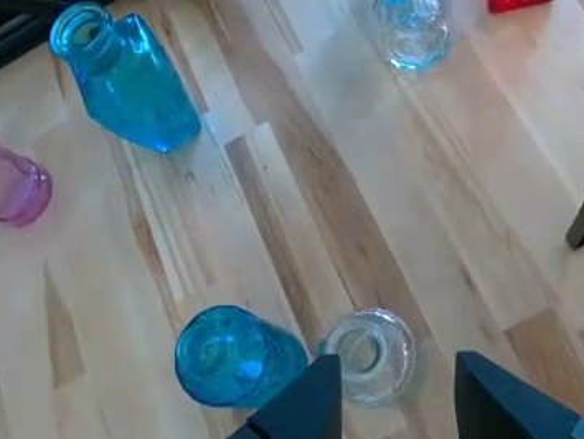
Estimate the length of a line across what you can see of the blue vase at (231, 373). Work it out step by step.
True size: about 6.0 cm
Endpoints: (215, 407), (260, 317)
Apparent size = sqrt((260 - 215)^2 + (407 - 317)^2) = 101 px
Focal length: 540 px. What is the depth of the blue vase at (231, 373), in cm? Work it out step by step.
Distance = focal length * true size / apparent size = 540 * 6.0 / 101 = 32.1 cm
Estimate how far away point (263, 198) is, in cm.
44.7
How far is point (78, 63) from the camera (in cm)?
37.5
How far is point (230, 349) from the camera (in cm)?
31.7
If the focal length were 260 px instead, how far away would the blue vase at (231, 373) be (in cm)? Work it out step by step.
Distance = focal length * true size / apparent size = 260 * 6.0 / 101 = 15.4 cm
